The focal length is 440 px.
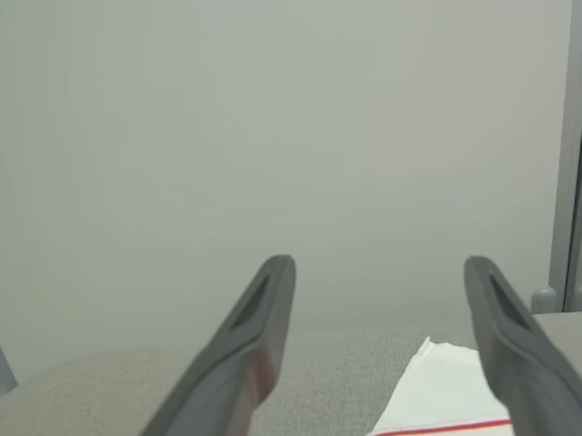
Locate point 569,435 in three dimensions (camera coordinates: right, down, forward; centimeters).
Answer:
(3.9, 3.1, 5.5)

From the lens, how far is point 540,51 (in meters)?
0.55

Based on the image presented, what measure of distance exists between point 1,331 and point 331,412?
79.8 centimetres

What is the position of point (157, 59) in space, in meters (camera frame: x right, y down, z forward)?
(-0.178, -0.218, 0.669)

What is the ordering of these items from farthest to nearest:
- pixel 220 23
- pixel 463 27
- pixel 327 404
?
pixel 220 23 > pixel 463 27 > pixel 327 404

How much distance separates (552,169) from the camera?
597 mm

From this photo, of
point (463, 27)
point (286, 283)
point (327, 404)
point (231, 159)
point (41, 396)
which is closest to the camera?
point (286, 283)

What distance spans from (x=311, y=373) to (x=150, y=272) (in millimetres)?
485

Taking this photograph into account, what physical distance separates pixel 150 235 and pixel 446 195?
1.552 feet

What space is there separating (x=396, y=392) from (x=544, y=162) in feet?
1.50

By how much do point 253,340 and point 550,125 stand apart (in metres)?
0.64

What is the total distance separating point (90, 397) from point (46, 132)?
47.0cm

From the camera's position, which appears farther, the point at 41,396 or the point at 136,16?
the point at 136,16

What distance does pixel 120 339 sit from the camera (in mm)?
848

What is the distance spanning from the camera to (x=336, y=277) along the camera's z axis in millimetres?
728

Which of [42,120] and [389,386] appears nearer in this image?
[389,386]

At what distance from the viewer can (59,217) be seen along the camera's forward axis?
2.589 ft

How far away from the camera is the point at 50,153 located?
29.61 inches

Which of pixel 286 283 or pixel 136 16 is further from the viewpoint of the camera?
pixel 136 16

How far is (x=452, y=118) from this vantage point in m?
0.61

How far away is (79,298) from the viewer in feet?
2.75

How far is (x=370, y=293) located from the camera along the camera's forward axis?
0.73 meters

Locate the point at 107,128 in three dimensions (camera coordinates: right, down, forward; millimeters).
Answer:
(-260, -129, 719)
